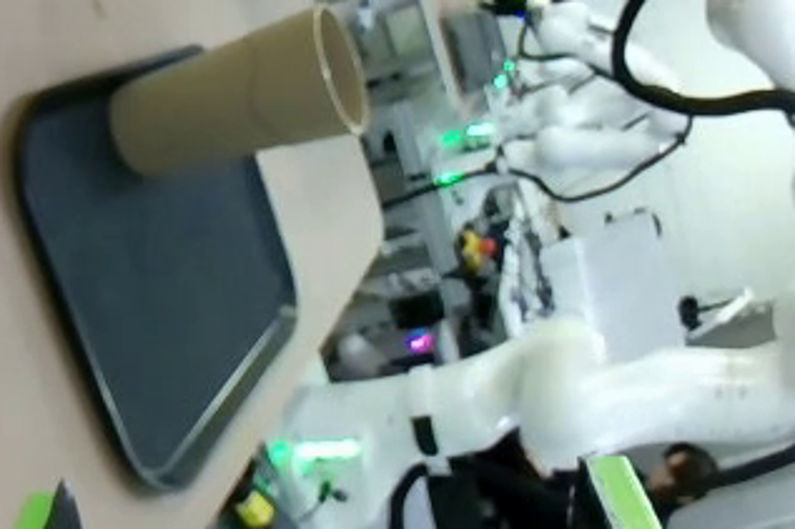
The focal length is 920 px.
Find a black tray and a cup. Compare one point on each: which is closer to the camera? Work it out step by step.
Black tray: at (166, 269), depth ≈ 63.6 cm
Cup: at (282, 86), depth ≈ 55.6 cm
Compare the depths: 55.6 < 63.6
Closer: cup
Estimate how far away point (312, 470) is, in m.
1.050
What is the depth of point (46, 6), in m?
0.581
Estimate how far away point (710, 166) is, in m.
4.375
